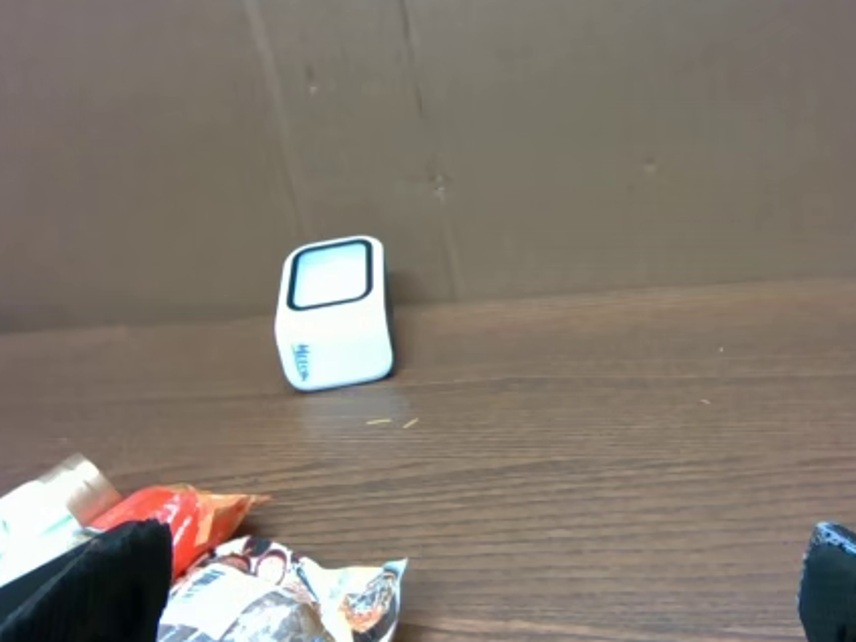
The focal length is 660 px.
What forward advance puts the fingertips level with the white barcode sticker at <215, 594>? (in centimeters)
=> 14.2 cm.
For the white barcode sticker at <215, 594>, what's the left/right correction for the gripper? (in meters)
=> Left 0.120 m.
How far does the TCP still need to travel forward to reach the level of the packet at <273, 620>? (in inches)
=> 4.9 in.
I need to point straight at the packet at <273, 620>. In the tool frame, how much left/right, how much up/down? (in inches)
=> Left 3.5 in; down 6.3 in.
